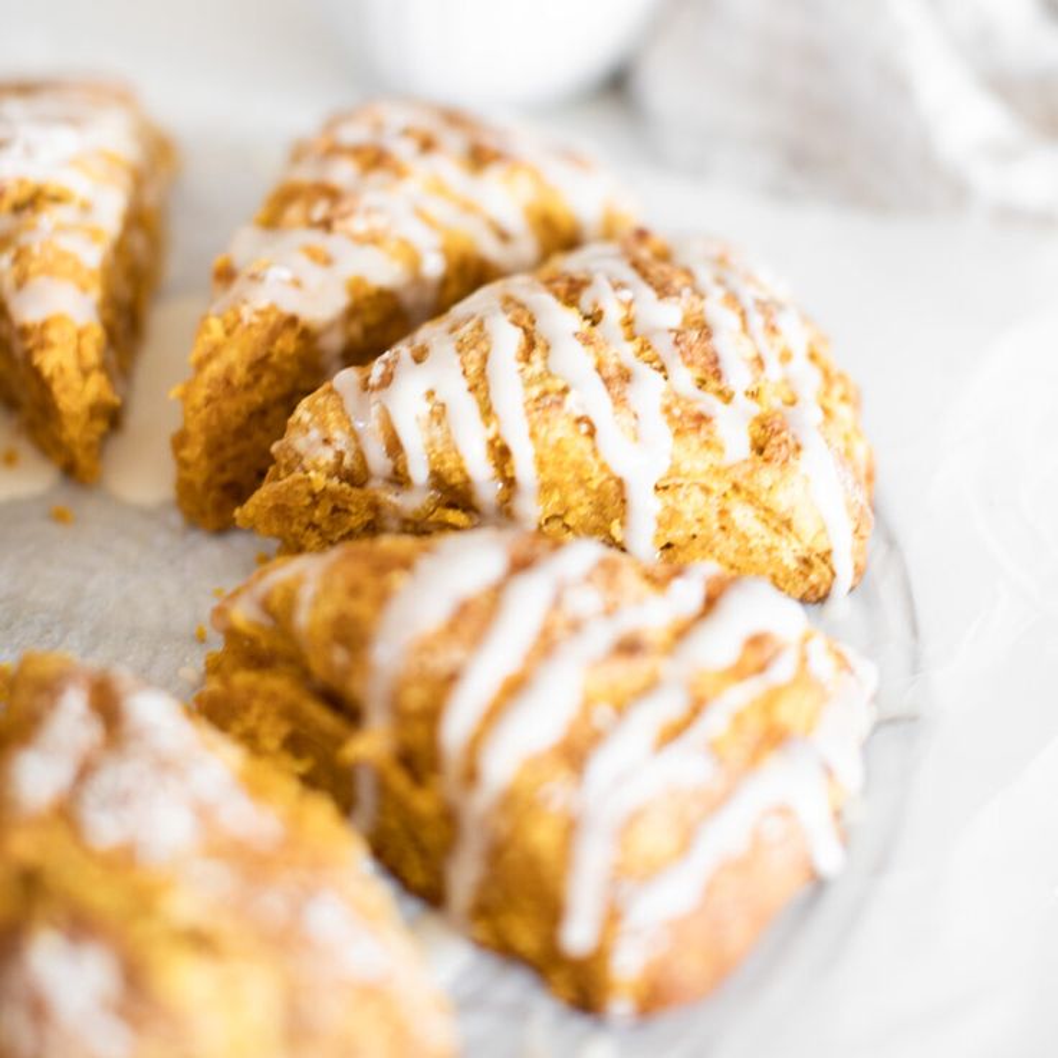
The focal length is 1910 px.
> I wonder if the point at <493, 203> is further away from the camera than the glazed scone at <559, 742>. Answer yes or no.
yes
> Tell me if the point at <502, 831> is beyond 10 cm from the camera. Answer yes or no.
yes
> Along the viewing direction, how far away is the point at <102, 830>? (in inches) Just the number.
10.0
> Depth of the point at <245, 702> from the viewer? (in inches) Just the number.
11.5
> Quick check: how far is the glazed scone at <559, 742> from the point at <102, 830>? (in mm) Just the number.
63
